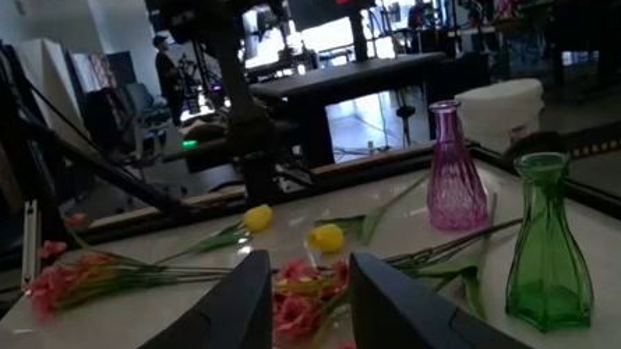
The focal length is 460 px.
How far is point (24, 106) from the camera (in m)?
0.721
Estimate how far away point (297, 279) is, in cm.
41.7
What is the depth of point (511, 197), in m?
0.580
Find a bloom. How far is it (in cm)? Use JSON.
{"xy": [53, 247], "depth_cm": 70.4}
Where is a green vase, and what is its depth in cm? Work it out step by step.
Position in the image: (550, 296)
Edge pixels: (549, 154), (549, 330)
Apparent span = 330 - 154 = 176 px
Actual span ~ 13.4 cm
Distance from the camera = focal length * actual span / apparent span = 460 * 13.4 / 176 = 35.0 cm
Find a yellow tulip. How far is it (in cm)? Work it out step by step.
Position in the image: (327, 236)
Edge pixels: (307, 238), (343, 238)
Apparent span = 343 - 307 = 36 px
Actual span ~ 4.3 cm
Distance from the camera = focal length * actual span / apparent span = 460 * 4.3 / 36 = 54.9 cm
